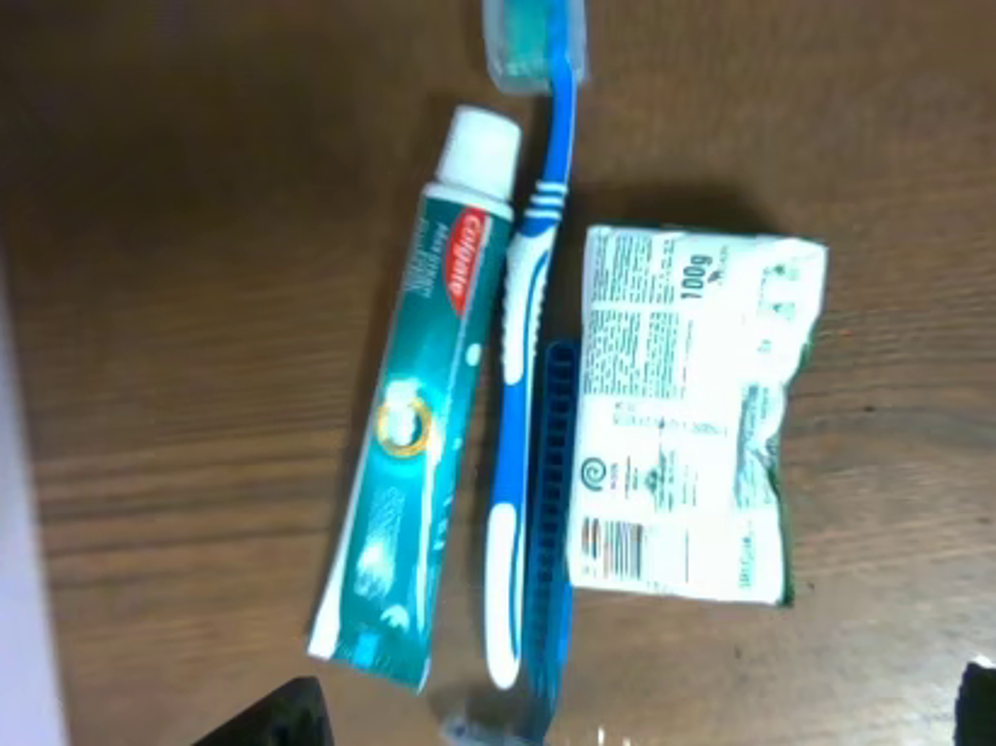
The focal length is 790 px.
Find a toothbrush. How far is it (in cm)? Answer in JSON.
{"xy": [527, 44], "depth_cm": 19.2}
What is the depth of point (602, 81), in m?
0.206
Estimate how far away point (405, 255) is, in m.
0.209
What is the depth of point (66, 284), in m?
0.212
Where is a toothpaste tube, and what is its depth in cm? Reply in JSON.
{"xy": [381, 589], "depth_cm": 20.3}
